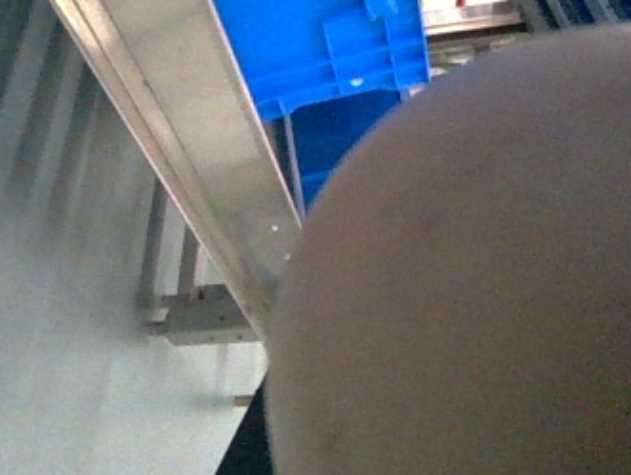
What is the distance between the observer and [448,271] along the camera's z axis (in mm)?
69

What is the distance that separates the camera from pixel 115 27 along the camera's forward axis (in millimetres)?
508

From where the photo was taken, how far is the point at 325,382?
7.5 centimetres

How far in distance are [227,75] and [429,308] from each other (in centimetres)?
50.3

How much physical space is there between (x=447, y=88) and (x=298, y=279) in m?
0.026

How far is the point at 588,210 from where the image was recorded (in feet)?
0.217

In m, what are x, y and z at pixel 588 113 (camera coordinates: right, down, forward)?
(0.025, -0.011, 0.069)

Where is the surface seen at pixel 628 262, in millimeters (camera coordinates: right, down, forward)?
(26, 2, 64)

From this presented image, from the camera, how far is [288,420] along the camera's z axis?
7.8cm

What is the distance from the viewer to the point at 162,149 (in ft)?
2.004

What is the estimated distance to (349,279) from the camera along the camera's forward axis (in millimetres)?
75

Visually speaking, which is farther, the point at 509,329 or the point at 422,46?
the point at 422,46

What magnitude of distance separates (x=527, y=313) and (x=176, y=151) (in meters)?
0.572

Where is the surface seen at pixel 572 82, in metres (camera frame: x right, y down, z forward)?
(0.024, -0.015, 0.072)

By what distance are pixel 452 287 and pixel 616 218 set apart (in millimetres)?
15

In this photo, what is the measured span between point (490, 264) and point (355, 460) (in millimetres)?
22

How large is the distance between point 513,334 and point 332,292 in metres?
0.019

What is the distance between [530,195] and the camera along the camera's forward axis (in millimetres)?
68

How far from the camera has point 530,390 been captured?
6.5 centimetres
